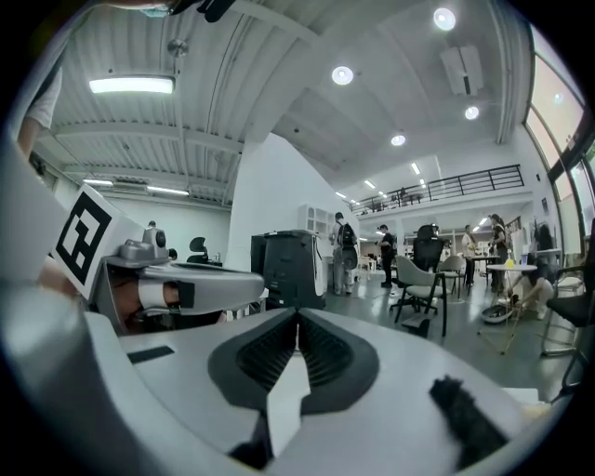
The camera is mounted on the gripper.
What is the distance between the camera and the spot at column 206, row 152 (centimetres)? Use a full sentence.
The camera is separated from the spot at column 206, row 152 by 206.1 cm.
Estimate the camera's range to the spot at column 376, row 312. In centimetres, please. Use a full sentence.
In camera coordinates, the spot at column 376, row 312 has a depth of 160.1 cm.
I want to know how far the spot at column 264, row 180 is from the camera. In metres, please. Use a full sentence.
The depth of the spot at column 264, row 180 is 2.524 m.
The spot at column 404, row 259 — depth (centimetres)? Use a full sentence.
The distance between the lens and the spot at column 404, row 259 is 110.2 cm.
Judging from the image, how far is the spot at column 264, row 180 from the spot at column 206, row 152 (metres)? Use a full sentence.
The vector from the spot at column 264, row 180 to the spot at column 206, row 152 has a length of 1.248 m.
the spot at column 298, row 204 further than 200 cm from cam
Yes.
